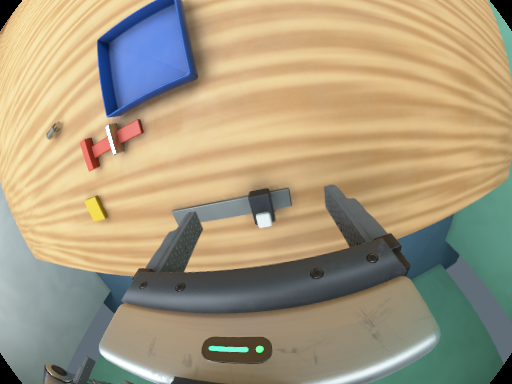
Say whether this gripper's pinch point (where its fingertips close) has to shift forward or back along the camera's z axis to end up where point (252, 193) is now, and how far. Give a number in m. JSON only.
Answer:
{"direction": "forward", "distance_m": 0.079}

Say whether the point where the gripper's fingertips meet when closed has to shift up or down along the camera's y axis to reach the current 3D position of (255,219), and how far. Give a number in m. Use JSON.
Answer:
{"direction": "down", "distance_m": 0.021}

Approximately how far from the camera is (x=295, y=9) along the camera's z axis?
5.72 inches

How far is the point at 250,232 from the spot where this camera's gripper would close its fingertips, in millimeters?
134

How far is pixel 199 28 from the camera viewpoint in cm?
15.9

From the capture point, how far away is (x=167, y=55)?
171mm

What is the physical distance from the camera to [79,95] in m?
0.183

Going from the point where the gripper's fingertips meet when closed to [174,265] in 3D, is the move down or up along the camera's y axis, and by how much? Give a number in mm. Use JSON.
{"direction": "down", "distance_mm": 33}

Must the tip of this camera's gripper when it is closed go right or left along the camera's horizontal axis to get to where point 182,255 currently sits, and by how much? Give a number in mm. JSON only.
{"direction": "left", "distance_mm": 55}

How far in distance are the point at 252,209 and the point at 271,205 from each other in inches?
0.97

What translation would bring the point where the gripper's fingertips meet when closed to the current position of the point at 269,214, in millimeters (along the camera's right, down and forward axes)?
(14, 13, 73)

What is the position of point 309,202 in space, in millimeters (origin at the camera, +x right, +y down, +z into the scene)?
(77, 15, 253)

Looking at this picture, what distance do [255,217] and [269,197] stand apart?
0.110ft

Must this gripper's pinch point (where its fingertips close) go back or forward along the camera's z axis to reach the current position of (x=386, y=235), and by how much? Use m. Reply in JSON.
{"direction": "back", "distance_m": 0.081}

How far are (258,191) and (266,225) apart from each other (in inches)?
1.76

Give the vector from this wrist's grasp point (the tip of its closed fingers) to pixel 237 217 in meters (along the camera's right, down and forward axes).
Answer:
(-0.031, 0.023, 0.114)

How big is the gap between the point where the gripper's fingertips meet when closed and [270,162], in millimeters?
97

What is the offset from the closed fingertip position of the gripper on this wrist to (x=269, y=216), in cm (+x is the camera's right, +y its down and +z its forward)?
(1.4, 1.6, 7.3)

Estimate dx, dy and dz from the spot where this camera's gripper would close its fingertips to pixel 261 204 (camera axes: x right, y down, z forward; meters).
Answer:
(0.004, 0.001, 0.075)

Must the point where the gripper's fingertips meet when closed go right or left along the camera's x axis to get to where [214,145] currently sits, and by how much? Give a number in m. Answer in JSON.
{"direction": "left", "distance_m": 0.056}
